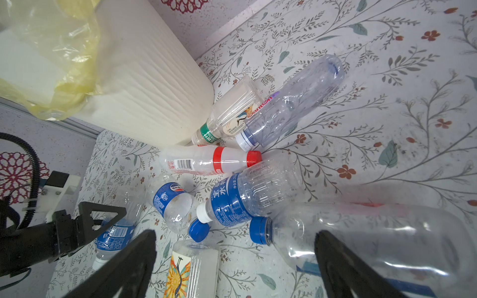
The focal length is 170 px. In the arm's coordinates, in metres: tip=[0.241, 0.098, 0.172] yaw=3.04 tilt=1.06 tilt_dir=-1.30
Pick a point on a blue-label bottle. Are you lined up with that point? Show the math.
Blue-label bottle: at (254, 196)
Going straight down, the gripper lands at: (289, 239)
Gap right in the picture ~ -0.039 m
Gap up in the picture ~ 0.045 m
Picture right, in the arm's axes = (cos(yaw), sin(yaw)) = (cos(3.04), sin(3.04)) = (-0.995, 0.101)
Picture up, in the arm's axes = (-sin(yaw), cos(yaw)) = (-0.101, -0.995)
Move = gap right * picture right + gap up * picture up = -0.039 * (-0.995, 0.101) + 0.045 * (-0.101, -0.995) = (0.034, -0.049) m
Goal = tip + move = (0.241, 0.098) + (0.034, -0.049) = (0.275, 0.049) m
Distance to move = sqrt(0.034**2 + (-0.049)**2) = 0.060 m
Lined up (within 0.02 m)? 0.060 >= 0.02, so no
